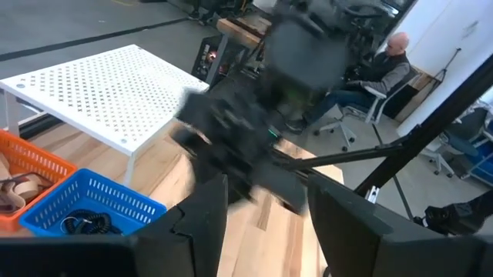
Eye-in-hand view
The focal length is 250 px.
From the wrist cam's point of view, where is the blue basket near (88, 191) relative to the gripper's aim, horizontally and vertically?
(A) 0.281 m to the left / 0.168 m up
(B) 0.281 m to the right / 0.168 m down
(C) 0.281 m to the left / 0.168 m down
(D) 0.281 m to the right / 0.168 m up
C
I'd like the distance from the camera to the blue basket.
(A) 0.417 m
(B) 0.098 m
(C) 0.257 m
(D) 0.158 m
A
